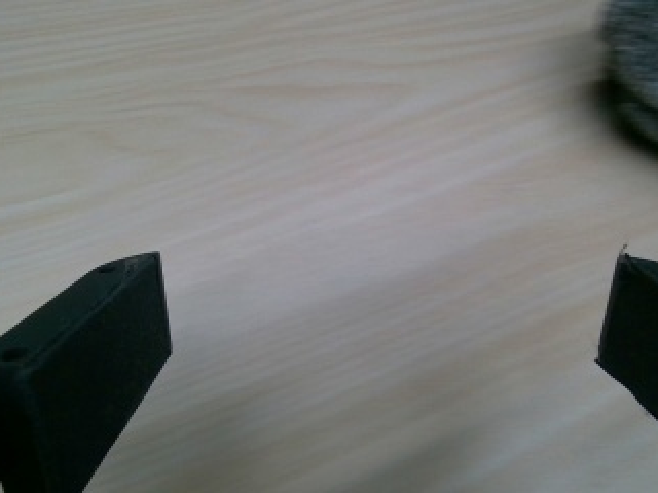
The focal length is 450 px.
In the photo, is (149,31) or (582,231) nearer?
(582,231)

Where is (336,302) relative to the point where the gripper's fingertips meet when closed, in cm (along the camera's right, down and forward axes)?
(-1.1, 0.9, 2.0)

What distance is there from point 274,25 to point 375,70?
51 millimetres

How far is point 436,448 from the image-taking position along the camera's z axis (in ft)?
0.375

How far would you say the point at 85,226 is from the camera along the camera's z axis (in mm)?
140

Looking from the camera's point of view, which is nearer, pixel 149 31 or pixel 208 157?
pixel 208 157

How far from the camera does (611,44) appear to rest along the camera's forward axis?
16.5 centimetres

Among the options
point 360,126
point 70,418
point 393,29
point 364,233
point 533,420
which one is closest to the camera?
point 70,418

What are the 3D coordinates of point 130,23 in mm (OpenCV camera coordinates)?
(-84, -95, 192)

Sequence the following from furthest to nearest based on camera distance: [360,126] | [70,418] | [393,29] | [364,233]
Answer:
[393,29]
[360,126]
[364,233]
[70,418]

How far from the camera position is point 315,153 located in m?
0.162

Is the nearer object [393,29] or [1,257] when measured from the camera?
[1,257]

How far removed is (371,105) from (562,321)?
105mm

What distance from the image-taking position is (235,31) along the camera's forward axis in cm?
19.4

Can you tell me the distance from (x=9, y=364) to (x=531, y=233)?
0.146m

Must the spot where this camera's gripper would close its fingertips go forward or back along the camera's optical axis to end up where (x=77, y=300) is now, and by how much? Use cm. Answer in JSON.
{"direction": "back", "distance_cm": 4.3}

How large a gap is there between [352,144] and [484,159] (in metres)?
0.050

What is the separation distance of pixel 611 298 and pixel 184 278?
0.359 ft

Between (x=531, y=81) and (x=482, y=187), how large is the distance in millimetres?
70

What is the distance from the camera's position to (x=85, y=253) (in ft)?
0.446

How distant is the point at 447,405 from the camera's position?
0.394 ft

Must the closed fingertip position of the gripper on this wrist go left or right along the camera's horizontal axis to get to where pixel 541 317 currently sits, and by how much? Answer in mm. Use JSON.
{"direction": "right", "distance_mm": 52}

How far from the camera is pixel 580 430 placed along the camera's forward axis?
118 mm

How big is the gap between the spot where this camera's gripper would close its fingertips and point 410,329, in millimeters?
26

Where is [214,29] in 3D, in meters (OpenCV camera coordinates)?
(-0.049, -0.094, 0.194)

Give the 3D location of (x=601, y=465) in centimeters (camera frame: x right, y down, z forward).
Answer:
(7.2, 5.8, 11.4)

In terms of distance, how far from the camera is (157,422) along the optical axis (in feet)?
0.374
